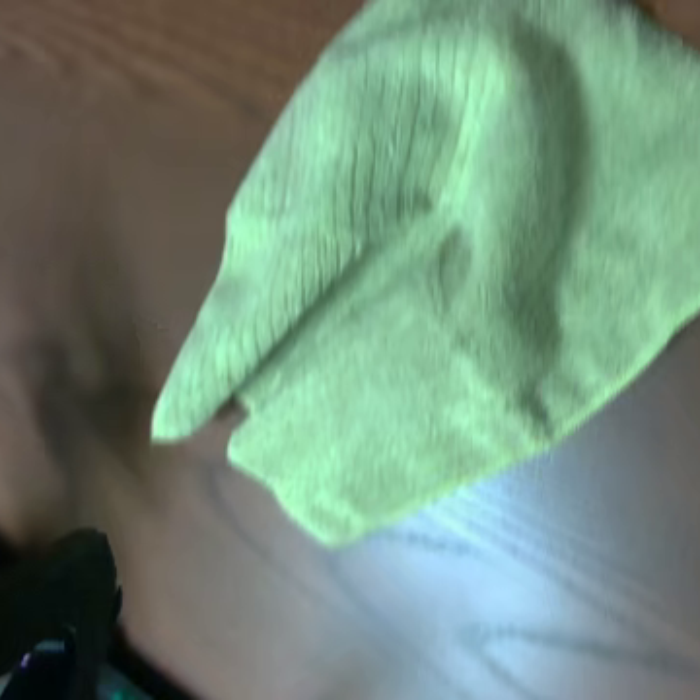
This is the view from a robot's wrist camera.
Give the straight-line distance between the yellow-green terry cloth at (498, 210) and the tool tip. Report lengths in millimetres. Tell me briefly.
The yellow-green terry cloth at (498, 210) sits 192 millimetres from the gripper's fingertips.

